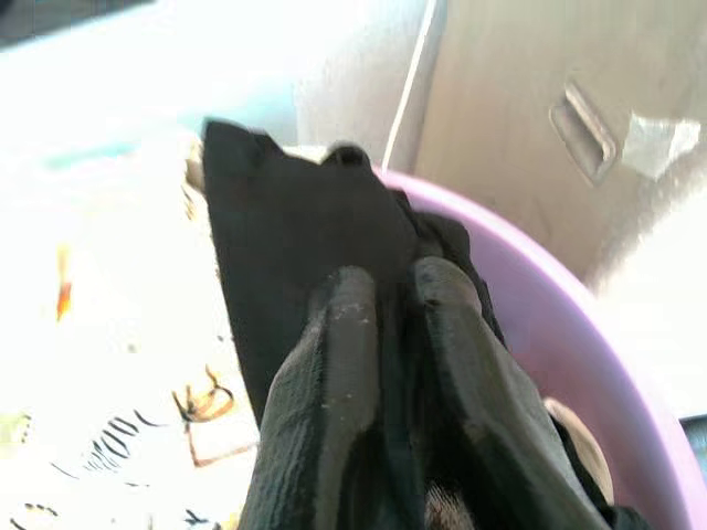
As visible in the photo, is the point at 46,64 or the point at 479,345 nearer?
the point at 479,345

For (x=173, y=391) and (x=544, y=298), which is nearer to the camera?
(x=173, y=391)

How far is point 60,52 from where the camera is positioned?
0.221 metres

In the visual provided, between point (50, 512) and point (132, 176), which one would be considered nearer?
point (50, 512)

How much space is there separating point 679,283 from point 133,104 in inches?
15.07

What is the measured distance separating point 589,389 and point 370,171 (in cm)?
15.2

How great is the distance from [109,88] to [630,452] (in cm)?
31.8

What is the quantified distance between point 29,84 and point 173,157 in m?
0.095

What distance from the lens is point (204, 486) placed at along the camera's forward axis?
0.124 m

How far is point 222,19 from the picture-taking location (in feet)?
0.931

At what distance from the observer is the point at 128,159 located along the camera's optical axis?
201 mm

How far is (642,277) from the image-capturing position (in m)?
0.332

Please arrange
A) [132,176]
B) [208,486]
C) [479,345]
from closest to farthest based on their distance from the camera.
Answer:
1. [479,345]
2. [208,486]
3. [132,176]

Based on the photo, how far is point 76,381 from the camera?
0.130 meters

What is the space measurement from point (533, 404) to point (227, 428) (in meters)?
0.091

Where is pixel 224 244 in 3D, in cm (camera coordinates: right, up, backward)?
(-4.0, 0.5, -13.4)

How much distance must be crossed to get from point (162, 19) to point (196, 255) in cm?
18.3

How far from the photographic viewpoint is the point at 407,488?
6.8 cm

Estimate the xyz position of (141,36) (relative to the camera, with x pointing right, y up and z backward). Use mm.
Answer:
(-121, 126, -249)

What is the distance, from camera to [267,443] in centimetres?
6.1

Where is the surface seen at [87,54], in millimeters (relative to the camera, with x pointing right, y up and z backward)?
(-141, 108, -232)

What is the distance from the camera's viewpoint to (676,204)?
28.4cm

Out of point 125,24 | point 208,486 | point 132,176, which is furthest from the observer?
point 125,24
